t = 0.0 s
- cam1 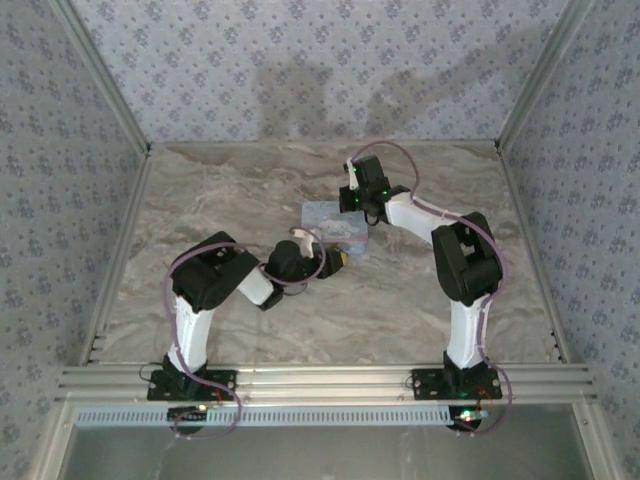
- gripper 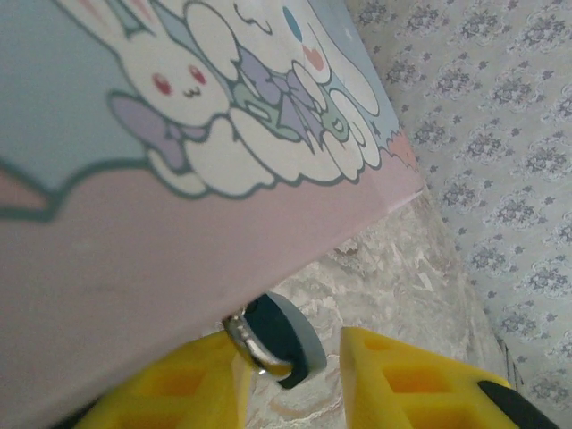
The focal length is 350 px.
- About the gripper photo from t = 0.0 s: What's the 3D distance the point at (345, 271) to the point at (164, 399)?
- About 6.6 in
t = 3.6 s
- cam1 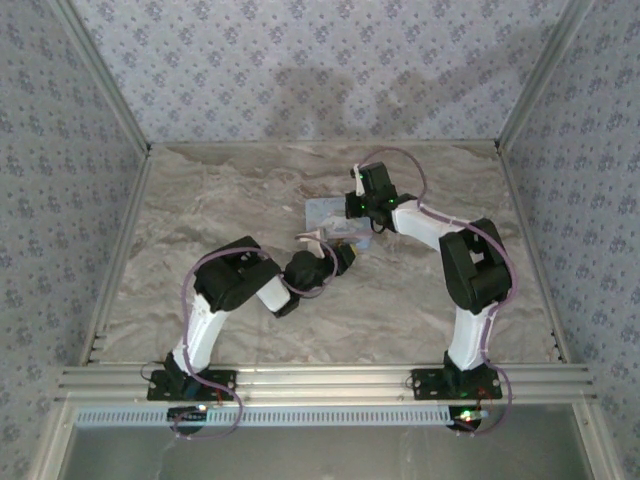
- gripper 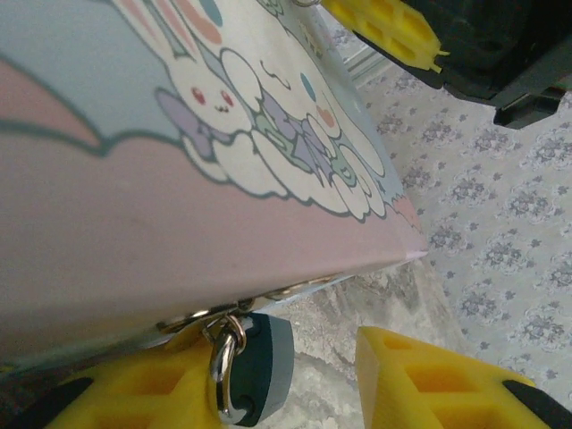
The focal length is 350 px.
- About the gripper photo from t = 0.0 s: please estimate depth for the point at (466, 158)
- About 21.7 in
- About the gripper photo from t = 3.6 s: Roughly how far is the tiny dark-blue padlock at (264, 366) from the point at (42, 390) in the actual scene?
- About 2.0 in
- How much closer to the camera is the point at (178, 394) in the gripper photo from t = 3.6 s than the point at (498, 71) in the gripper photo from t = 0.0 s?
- 18.0 in
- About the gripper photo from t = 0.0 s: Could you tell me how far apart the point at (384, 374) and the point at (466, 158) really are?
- About 22.3 in
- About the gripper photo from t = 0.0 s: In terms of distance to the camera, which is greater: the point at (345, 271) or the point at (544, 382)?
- The point at (544, 382)
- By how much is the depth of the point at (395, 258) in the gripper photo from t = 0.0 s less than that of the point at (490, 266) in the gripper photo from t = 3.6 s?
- 8.9 in
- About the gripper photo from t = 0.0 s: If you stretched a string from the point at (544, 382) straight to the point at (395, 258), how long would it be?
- About 17.7 in
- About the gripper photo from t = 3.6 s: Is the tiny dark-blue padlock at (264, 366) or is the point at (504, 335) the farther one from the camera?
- The point at (504, 335)
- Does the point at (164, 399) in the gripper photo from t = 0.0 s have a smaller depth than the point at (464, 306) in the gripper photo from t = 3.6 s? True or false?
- True
